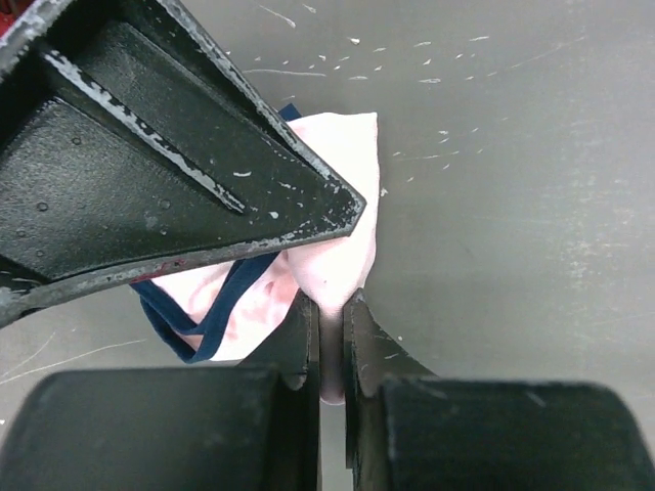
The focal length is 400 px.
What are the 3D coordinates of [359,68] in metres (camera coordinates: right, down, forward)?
(0.010, -0.065, 0.146)

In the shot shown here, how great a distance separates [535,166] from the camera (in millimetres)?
127

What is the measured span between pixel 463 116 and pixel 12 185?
0.407 ft

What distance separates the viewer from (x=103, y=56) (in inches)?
3.16

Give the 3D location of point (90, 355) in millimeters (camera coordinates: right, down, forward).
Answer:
(-134, 60, 219)

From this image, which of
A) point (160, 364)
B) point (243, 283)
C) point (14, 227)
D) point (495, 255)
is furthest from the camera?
point (160, 364)

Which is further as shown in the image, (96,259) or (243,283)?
(243,283)

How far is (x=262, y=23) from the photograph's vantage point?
6.28 inches

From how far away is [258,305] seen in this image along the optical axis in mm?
160

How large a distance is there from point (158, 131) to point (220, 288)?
9.4 centimetres

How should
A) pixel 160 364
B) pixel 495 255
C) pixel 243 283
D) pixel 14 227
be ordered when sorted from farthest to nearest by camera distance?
pixel 160 364
pixel 243 283
pixel 495 255
pixel 14 227

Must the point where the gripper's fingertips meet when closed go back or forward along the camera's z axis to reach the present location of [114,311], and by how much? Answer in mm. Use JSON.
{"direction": "forward", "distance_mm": 59}

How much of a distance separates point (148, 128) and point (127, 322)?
0.507 feet

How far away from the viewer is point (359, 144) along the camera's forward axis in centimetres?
11.4

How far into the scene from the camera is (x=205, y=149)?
91 mm

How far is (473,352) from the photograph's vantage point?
14.0 cm

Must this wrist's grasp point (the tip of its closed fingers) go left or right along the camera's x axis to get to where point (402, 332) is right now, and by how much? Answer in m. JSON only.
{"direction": "right", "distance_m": 0.025}

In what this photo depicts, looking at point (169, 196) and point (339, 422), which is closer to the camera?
point (169, 196)

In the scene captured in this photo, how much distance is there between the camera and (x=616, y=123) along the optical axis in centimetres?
11.8

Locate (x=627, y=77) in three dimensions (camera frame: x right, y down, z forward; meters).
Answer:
(0.086, -0.050, 0.116)

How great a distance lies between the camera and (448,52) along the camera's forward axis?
134 mm

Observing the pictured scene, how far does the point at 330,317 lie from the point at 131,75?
7.6 centimetres

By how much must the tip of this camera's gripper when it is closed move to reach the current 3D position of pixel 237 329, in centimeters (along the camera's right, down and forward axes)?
(-4.0, 1.6, 1.6)

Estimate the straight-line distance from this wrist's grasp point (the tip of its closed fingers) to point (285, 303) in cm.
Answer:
2.1

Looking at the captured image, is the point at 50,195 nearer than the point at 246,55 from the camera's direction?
Yes

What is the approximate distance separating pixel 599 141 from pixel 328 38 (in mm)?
99

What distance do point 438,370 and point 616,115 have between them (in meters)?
0.100
